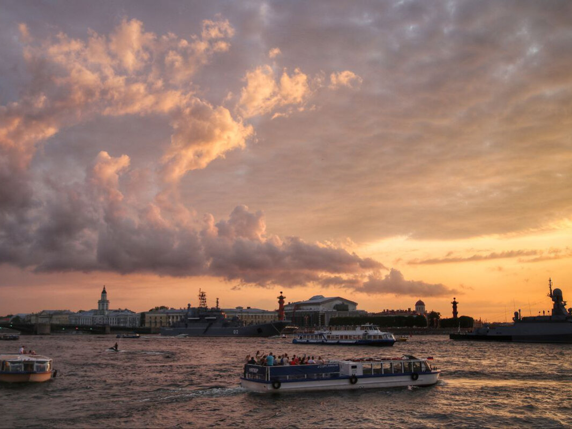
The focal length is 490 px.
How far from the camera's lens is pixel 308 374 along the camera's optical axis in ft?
122

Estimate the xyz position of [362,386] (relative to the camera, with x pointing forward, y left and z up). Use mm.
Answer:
(38701, -5995, -13573)

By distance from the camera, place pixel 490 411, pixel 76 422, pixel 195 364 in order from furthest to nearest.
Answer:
pixel 195 364
pixel 490 411
pixel 76 422

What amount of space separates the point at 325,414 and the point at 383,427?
3993 mm

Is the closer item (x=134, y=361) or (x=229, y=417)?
(x=229, y=417)

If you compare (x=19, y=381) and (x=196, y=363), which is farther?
(x=196, y=363)

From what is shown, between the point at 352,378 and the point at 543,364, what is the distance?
111 ft

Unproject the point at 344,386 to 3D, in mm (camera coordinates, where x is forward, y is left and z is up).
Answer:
(38167, -4544, -13439)

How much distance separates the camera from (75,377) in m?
46.8

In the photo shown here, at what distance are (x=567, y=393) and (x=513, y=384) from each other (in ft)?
15.6

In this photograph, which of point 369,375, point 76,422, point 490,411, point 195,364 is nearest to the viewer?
point 76,422

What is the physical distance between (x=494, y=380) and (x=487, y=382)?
1.67 m

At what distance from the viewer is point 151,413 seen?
1205 inches

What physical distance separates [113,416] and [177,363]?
33.3m

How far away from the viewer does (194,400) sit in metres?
35.2

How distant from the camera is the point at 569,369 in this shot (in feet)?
181

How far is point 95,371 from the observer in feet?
173

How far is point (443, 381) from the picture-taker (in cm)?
4452

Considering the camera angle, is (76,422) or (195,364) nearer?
(76,422)

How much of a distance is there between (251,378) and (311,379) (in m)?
4.53

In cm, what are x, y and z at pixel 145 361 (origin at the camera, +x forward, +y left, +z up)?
(6463, 1870, -1963)

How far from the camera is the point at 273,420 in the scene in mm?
29277

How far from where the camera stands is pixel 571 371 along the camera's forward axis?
53087 mm
